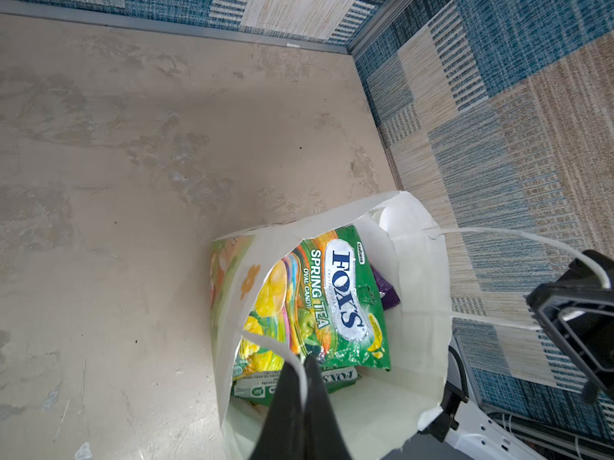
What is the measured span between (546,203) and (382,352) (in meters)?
0.503

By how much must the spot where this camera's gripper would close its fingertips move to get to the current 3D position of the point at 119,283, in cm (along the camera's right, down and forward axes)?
(-25.0, 1.9, 24.7)

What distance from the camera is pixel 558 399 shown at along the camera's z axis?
0.606 metres

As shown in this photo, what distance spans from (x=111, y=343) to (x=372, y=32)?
84.0 centimetres

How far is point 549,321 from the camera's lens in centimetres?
16.9

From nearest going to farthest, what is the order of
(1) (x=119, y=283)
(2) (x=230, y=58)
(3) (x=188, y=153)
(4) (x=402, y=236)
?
(4) (x=402, y=236) → (1) (x=119, y=283) → (3) (x=188, y=153) → (2) (x=230, y=58)

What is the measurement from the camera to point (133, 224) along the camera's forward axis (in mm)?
362

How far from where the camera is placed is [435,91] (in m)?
0.619

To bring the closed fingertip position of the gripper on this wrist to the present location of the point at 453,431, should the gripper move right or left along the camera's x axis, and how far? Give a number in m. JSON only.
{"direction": "right", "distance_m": 0.224}

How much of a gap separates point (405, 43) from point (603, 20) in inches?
13.71

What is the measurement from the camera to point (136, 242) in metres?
0.361

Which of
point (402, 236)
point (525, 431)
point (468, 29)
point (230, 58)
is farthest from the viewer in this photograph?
point (525, 431)

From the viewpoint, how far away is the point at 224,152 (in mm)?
456

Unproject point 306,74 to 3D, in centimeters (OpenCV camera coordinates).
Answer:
(-0.3, -34.8, 60.4)

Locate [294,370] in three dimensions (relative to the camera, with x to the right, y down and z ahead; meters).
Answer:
(-0.004, 0.042, 0.083)

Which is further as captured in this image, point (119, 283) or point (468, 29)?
point (468, 29)

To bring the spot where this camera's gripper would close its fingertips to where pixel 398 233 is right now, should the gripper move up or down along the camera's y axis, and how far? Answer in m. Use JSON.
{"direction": "up", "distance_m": 0.045}

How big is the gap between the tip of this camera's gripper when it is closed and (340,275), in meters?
0.170

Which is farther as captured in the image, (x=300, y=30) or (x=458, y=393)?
(x=300, y=30)

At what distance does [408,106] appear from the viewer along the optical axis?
68.0cm

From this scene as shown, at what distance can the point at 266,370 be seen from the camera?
237mm

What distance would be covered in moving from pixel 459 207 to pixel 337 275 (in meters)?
0.528

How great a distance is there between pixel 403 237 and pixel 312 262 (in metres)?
0.116

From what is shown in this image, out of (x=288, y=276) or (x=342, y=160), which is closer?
(x=288, y=276)

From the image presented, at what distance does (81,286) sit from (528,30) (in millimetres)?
814

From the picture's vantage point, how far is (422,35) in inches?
23.90

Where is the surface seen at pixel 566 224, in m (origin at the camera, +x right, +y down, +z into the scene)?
(0.493, -0.010, 0.504)
